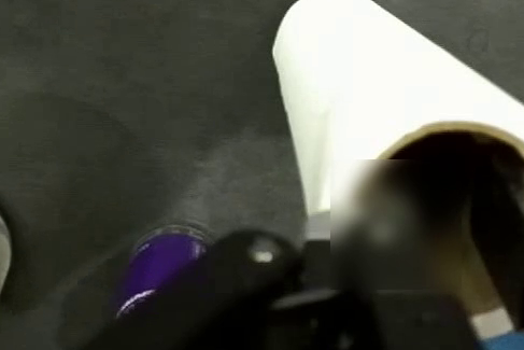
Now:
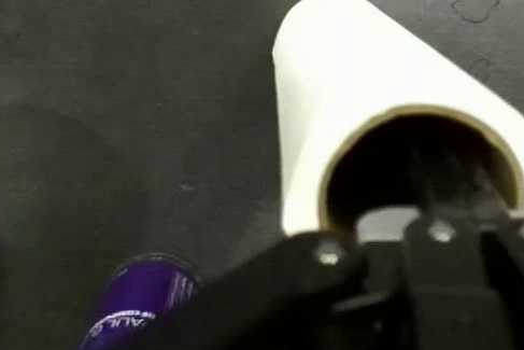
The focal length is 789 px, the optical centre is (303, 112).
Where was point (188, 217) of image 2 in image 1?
[204, 190]
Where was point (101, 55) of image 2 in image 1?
[112, 42]
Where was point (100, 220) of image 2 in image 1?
[119, 197]
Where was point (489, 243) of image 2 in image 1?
on the gripper
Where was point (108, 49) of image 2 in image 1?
[118, 35]
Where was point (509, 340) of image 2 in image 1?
on the gripper
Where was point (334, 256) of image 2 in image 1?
on the gripper
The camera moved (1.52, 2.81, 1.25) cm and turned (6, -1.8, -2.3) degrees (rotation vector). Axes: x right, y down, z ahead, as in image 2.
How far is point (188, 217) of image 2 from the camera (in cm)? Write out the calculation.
Match in image 1: (204, 190)
Lens distortion: small
With the camera's turn undone = (204, 190) rotated by (-6, 1.8, 2.3) degrees = (223, 271)
Disparity in y = 271 - 217 = 54 px
Pixels from centre = 271 - 112 = 159 px
Depth = (focal length * move down - pixels from centre * move ahead) / disparity = (789 * 2.81 - 159 * 1.25) / 54 = (2217.09 - 198.75) / 54 = 2018.34 / 54 = 37.4 cm
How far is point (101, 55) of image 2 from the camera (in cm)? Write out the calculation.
Match in image 1: (112, 42)
Lens distortion: small
With the camera's turn undone = (112, 42) rotated by (-6, 1.8, 2.3) degrees = (140, 118)
Disparity in y = 118 - 55 = 63 px
Pixels from centre = 118 - 112 = 6 px
Depth = (focal length * move down - pixels from centre * move ahead) / disparity = (789 * 2.81 - 6 * 1.25) / 63 = (2217.09 - 7.5) / 63 = 2209.59 / 63 = 35.1 cm
